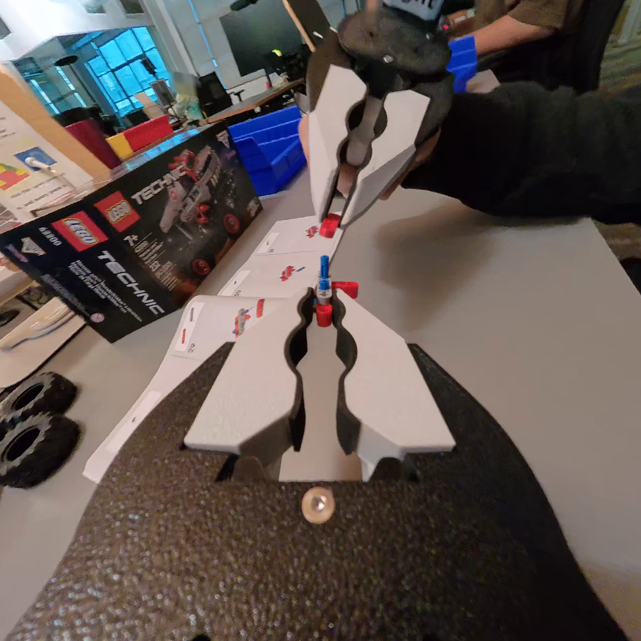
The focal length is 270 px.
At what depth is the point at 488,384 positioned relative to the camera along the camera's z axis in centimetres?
17.0

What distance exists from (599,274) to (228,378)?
27.2cm

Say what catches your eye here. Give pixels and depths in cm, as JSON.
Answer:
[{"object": "open instruction booklet", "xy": [277, 274], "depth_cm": 32.3}, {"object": "black set box", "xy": [139, 236], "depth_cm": 28.8}, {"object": "grey table", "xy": [485, 312], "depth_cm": 20.8}]

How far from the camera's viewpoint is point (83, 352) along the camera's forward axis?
1.082 feet

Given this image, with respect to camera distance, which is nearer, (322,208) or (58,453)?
(322,208)

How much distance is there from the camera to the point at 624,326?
0.561 feet

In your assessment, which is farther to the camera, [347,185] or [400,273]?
[400,273]

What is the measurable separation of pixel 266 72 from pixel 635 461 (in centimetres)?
656.9

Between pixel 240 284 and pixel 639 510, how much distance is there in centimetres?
33.9

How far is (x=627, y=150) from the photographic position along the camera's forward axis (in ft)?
0.694

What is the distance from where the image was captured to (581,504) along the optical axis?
0.402 ft

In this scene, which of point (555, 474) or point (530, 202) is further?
point (530, 202)

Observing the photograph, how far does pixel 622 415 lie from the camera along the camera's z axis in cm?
14.1

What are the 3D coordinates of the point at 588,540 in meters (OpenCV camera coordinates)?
(0.114, 0.094, 0.115)

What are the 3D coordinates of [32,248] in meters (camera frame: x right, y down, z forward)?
(-0.267, -0.066, 0.250)

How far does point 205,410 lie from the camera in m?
0.072

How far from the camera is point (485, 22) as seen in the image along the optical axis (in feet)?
2.618

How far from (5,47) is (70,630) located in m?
7.934
